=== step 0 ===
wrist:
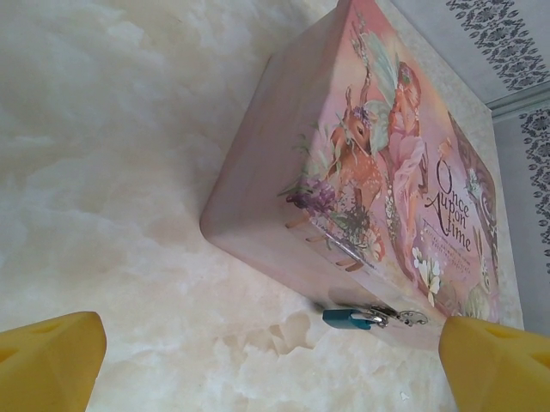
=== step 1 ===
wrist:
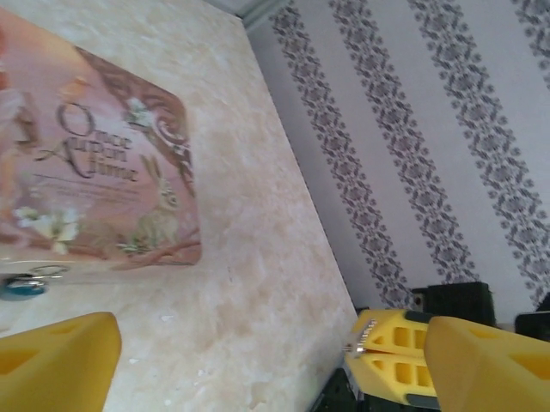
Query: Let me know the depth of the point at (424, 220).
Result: 683 mm
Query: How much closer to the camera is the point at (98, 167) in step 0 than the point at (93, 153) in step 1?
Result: 79 mm
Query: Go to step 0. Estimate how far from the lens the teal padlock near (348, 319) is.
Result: 227 mm
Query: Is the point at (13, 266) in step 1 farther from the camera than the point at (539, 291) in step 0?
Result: No
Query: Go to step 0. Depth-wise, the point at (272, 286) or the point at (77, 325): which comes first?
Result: The point at (77, 325)
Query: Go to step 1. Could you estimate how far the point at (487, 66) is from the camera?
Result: 587 mm
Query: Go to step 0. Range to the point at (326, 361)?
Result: 255 mm
